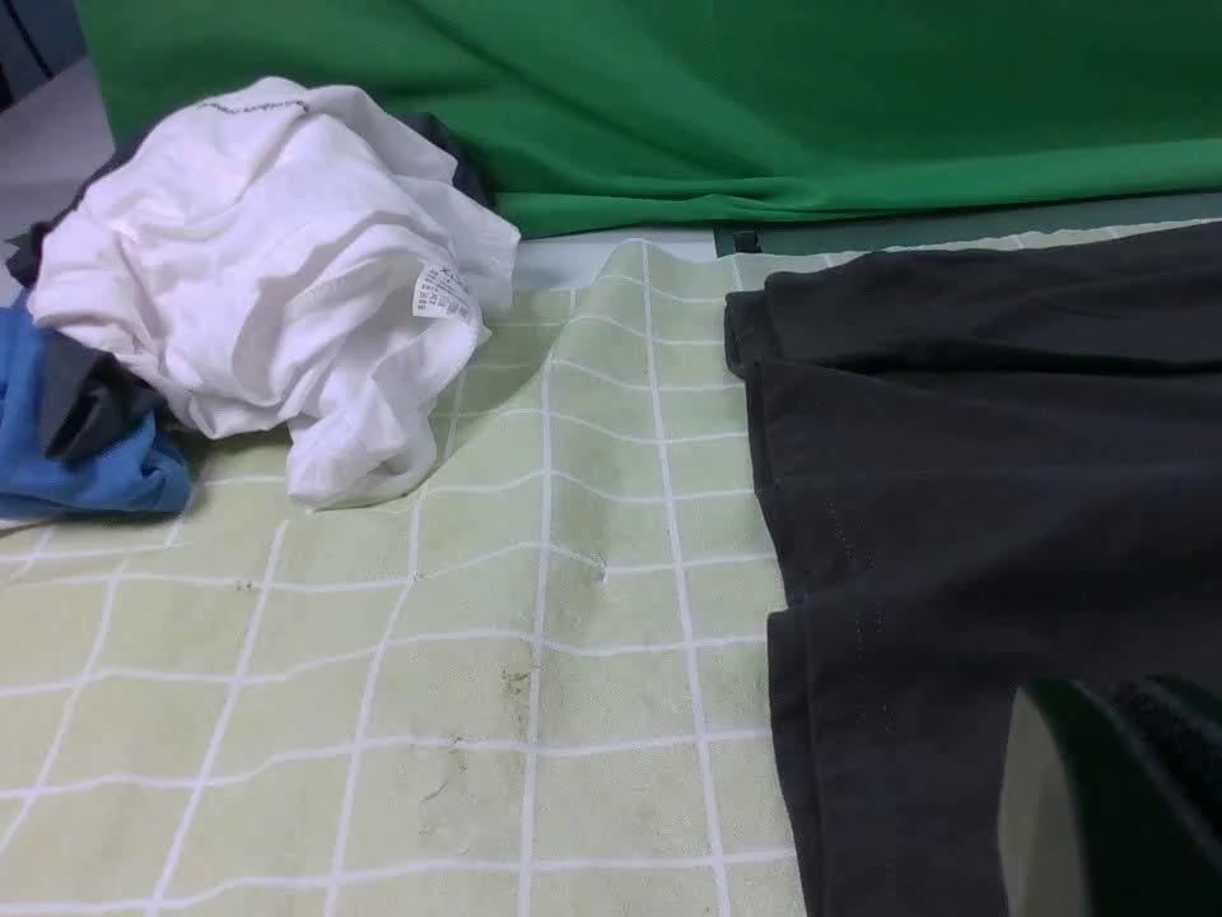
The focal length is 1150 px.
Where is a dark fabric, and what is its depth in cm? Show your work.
Pixel: (94, 405)
Edge pixels: (43, 447), (114, 359)
Size in the image = sqrt((114 - 43)^2 + (447 - 359)^2) = 113 px
True size ≈ 4.1 cm
Depth = focal length * true size / size in the image = 1150 * 4.1 / 113 = 41.7 cm
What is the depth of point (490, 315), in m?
0.516
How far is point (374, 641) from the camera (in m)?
0.341
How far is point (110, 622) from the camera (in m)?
0.365
